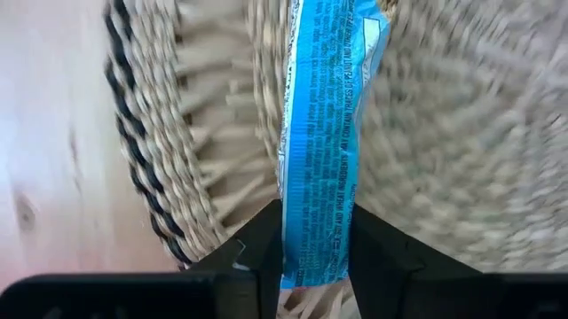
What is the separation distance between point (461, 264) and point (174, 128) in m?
0.114

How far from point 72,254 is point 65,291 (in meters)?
0.128

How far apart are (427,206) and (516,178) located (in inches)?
1.69

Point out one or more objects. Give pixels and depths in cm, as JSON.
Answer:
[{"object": "bright blue granola bar", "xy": [320, 133], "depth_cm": 8.8}]

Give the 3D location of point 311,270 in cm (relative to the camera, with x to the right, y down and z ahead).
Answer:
(0.8, 3.6, 9.4)

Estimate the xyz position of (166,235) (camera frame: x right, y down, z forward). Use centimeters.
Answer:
(-5.5, 3.4, 13.2)

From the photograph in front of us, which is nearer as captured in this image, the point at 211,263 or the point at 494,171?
the point at 211,263

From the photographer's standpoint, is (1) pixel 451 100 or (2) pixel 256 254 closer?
(2) pixel 256 254

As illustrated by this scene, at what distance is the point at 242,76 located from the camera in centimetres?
12.4

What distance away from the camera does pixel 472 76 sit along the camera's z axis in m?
0.125

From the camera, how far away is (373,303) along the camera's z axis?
2.93 inches

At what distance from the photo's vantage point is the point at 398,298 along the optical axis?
0.061 metres

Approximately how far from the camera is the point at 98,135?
129mm

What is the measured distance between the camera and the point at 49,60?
0.125 metres

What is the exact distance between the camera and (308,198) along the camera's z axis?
9.0cm

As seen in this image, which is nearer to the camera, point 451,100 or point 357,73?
point 357,73

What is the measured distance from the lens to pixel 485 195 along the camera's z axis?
131 millimetres

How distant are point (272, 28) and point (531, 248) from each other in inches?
6.14
